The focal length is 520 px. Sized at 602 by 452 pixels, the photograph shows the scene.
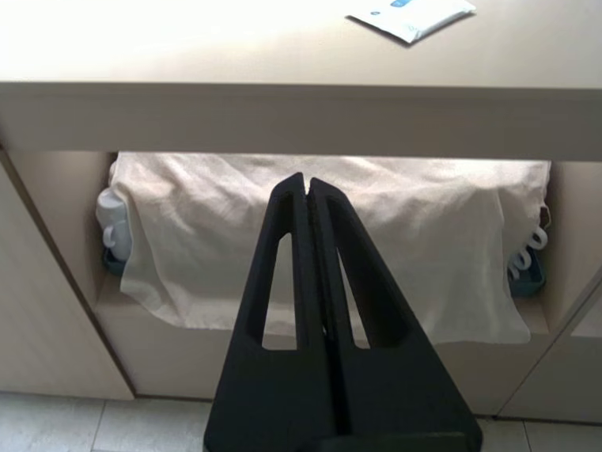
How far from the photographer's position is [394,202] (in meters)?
0.858

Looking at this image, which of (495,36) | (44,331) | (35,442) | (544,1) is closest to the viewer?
(495,36)

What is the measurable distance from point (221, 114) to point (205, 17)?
0.152 metres

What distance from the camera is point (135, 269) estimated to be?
0.919m

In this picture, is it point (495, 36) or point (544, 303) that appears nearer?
point (495, 36)

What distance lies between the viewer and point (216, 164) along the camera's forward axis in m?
0.893

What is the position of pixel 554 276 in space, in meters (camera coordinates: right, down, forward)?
(0.426, 0.085, 0.905)

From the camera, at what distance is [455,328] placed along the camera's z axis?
3.006 feet

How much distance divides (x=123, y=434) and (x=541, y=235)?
98.3 cm

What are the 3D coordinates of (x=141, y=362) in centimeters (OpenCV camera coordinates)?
(-33.9, 29.1, 107.5)

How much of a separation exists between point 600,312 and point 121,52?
899mm

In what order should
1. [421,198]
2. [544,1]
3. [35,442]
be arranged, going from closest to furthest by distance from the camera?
1. [544,1]
2. [421,198]
3. [35,442]

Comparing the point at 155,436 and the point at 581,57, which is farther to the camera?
the point at 155,436

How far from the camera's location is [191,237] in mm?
895

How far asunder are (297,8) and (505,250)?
526 millimetres

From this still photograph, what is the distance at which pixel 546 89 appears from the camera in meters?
0.533

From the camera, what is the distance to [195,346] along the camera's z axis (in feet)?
3.292

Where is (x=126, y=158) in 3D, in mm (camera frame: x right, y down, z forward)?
(-317, -122, 912)

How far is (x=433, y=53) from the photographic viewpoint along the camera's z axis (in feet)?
1.880

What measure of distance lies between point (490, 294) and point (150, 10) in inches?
26.98

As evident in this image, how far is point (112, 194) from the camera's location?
867mm

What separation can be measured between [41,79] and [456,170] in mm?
629
